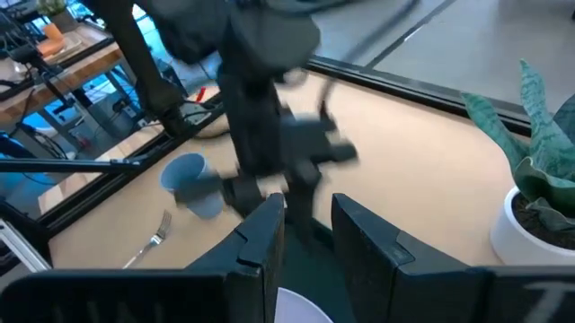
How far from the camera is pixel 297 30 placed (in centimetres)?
21.8

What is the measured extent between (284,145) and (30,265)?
0.592 metres

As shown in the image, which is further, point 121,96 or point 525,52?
point 121,96

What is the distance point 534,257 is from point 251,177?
0.317 m

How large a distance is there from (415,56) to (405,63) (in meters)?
0.115

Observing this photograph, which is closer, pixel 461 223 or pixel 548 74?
pixel 461 223

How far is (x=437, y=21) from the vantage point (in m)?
2.532

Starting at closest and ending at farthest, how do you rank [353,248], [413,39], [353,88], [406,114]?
[353,248] < [406,114] < [353,88] < [413,39]

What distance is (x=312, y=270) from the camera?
416 mm

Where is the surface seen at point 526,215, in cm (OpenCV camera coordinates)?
(26.5, 6.3, 32.1)

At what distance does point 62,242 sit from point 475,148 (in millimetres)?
815

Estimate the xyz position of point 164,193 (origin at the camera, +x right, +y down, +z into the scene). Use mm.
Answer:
(-257, 72, 622)

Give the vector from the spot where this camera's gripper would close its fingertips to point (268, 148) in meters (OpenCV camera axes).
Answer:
(-0.027, -0.028, 0.152)

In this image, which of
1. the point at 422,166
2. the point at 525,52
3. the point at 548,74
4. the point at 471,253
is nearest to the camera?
the point at 471,253

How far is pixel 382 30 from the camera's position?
2682 mm

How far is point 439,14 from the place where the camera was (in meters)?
2.596

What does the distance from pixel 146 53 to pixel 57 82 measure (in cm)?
117.1

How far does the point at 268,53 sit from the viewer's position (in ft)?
0.699

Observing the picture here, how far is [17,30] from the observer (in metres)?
1.336

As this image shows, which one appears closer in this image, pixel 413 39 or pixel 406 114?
pixel 406 114

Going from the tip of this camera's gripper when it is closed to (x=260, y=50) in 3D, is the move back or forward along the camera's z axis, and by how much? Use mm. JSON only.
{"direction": "forward", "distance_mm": 103}

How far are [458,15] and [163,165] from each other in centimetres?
282.2

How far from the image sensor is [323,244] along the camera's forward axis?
17.22 inches

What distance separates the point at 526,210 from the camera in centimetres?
32.3

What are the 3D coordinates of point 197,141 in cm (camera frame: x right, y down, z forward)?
(-21.8, -4.4, 71.9)

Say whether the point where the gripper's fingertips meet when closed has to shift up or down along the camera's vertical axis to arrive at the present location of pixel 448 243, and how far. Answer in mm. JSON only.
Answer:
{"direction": "down", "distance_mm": 97}

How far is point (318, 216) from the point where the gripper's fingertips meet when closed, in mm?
384
